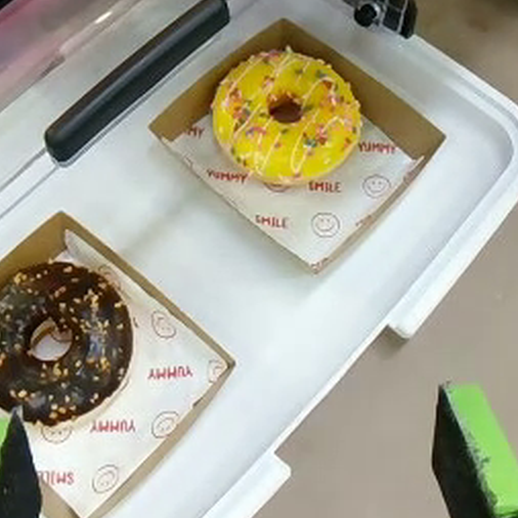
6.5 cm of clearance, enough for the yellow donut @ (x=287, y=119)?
No.
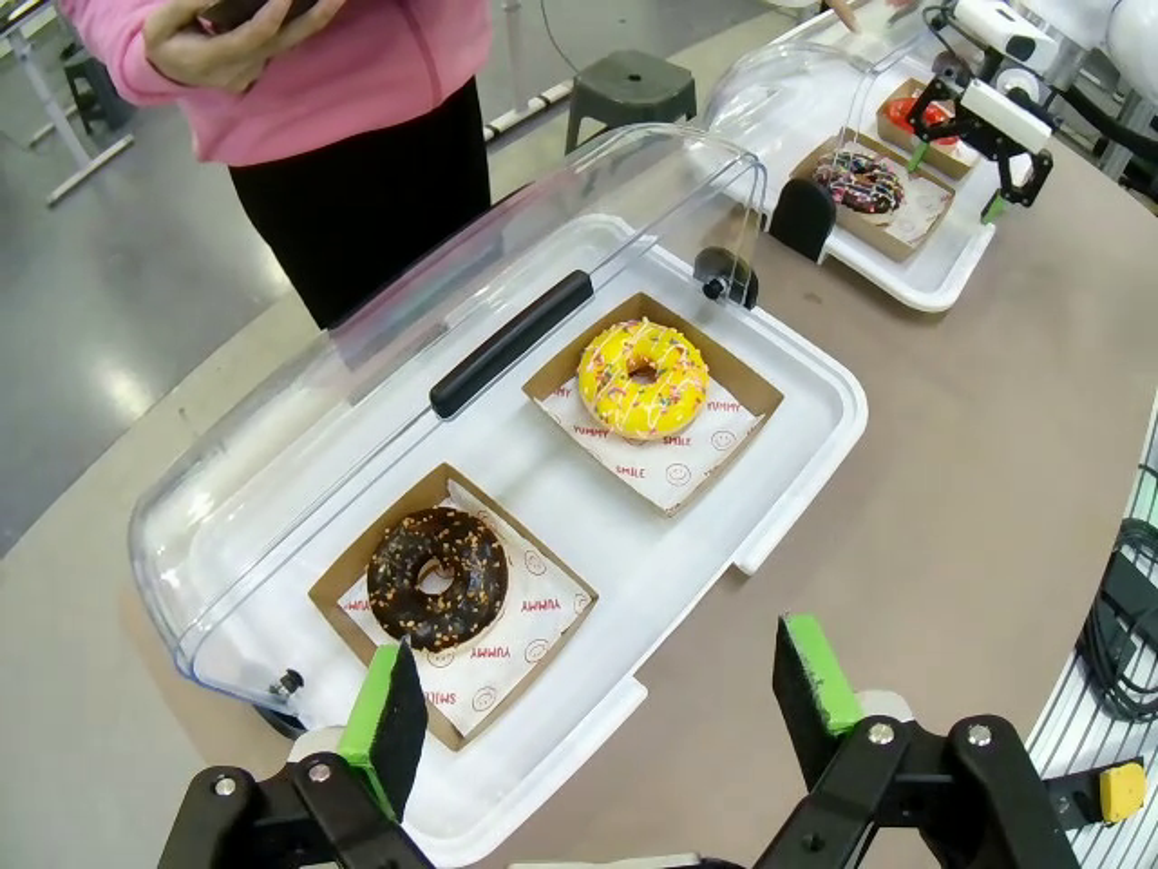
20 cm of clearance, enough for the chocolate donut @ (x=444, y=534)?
Yes.
